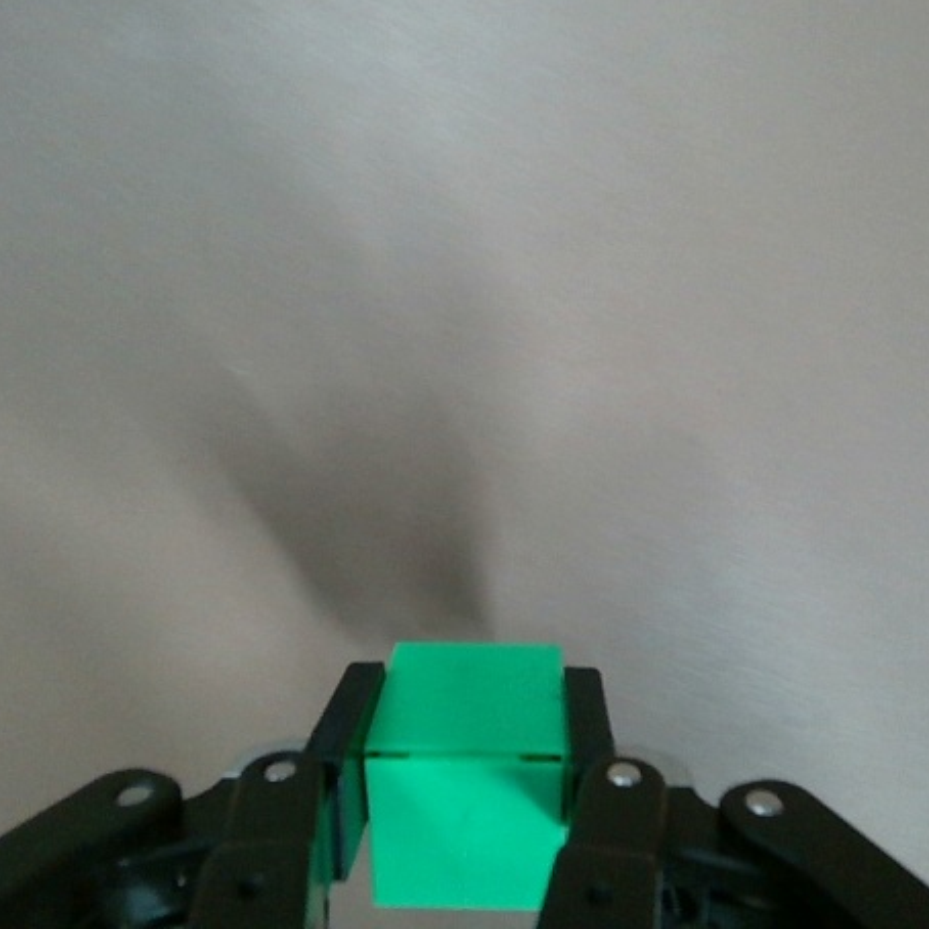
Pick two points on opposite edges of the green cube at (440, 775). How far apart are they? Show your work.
True size: about 3.1 cm
Endpoints: (367, 774), (565, 778)
Size in pixels = sqrt((565 - 367)^2 + (778 - 774)^2) = 198 px
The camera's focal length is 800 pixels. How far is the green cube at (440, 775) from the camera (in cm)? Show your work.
Distance = focal length * true size / size in pixels = 800 * 3.1 / 198 = 12.5 cm
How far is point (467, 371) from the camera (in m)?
0.18
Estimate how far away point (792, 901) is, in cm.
9.7
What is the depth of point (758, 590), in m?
0.19
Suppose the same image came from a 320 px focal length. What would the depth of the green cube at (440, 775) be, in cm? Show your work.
Distance = focal length * true size / size in pixels = 320 * 3.1 / 198 = 5.0 cm
